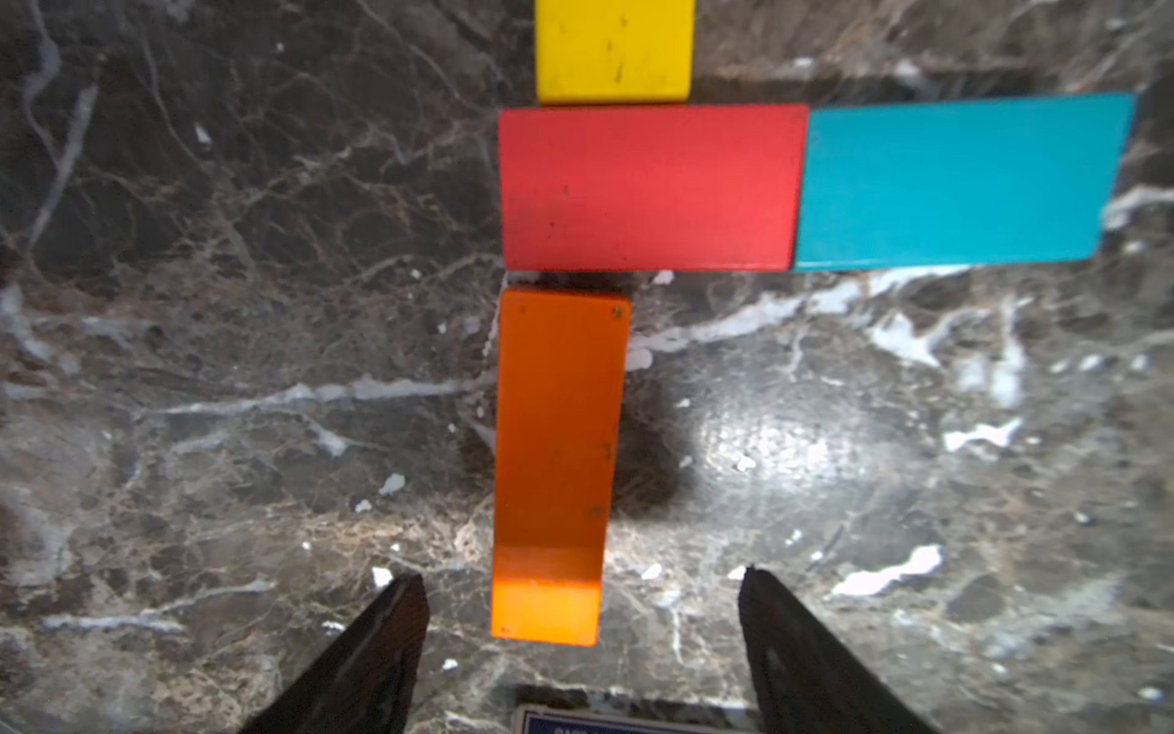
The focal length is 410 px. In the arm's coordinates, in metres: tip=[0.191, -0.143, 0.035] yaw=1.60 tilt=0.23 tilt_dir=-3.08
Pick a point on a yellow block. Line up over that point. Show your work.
Yellow block: at (613, 51)
Where the gripper would land: (577, 557)
Gap right in the image: about 0.007 m
Gap up in the image: about 0.106 m
Image right, in the arm's axes = (cos(yaw), sin(yaw)) = (cos(1.60), sin(1.60)) = (-0.029, 1.000)
Image up, in the arm's axes = (-sin(yaw), cos(yaw)) = (-1.000, -0.029)
Move = gap right * image right + gap up * image up = 0.007 * (-0.029, 1.000) + 0.106 * (-1.000, -0.029) = (-0.106, 0.004) m
New position = tip + move = (0.191, -0.143) + (-0.106, 0.004) = (0.085, -0.139) m
Distance to move = sqrt((-0.106)^2 + 0.004^2) = 0.106 m
Lined up before moving (within 0.02 m)? 0.106 >= 0.02, so no
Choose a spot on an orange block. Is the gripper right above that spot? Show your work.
Orange block: at (553, 444)
Where the gripper would land: (577, 557)
Gap right in the image: about -0.006 m
Gap up in the image: about 0.030 m
Image right, in the arm's axes = (cos(yaw), sin(yaw)) = (cos(1.60), sin(1.60)) = (-0.029, 1.000)
Image up, in the arm's axes = (-sin(yaw), cos(yaw)) = (-1.000, -0.029)
Move = gap right * image right + gap up * image up = -0.006 * (-0.029, 1.000) + 0.030 * (-1.000, -0.029) = (-0.030, -0.007) m
New position = tip + move = (0.191, -0.143) + (-0.030, -0.007) = (0.161, -0.150) m
Distance to move = sqrt((-0.030)^2 + (-0.007)^2) = 0.031 m
Lined up (within 0.02 m)? 0.031 >= 0.02, so no
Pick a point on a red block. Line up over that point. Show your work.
Red block: at (648, 187)
Where the gripper would land: (577, 557)
Gap right in the image: about 0.014 m
Gap up in the image: about 0.083 m
Image right, in the arm's axes = (cos(yaw), sin(yaw)) = (cos(1.60), sin(1.60)) = (-0.029, 1.000)
Image up, in the arm's axes = (-sin(yaw), cos(yaw)) = (-1.000, -0.029)
Move = gap right * image right + gap up * image up = 0.014 * (-0.029, 1.000) + 0.083 * (-1.000, -0.029) = (-0.083, 0.012) m
New position = tip + move = (0.191, -0.143) + (-0.083, 0.012) = (0.108, -0.131) m
Distance to move = sqrt((-0.083)^2 + 0.012^2) = 0.084 m
Lined up before moving (within 0.02 m)? 0.084 >= 0.02, so no
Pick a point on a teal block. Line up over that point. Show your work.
Teal block: at (960, 181)
Where the gripper would land: (577, 557)
Gap right in the image: about 0.075 m
Gap up in the image: about 0.083 m
Image right, in the arm's axes = (cos(yaw), sin(yaw)) = (cos(1.60), sin(1.60)) = (-0.029, 1.000)
Image up, in the arm's axes = (-sin(yaw), cos(yaw)) = (-1.000, -0.029)
Move = gap right * image right + gap up * image up = 0.075 * (-0.029, 1.000) + 0.083 * (-1.000, -0.029) = (-0.085, 0.073) m
New position = tip + move = (0.191, -0.143) + (-0.085, 0.073) = (0.106, -0.070) m
Distance to move = sqrt((-0.085)^2 + 0.073^2) = 0.112 m
Lined up before moving (within 0.02 m)? 0.112 >= 0.02, so no
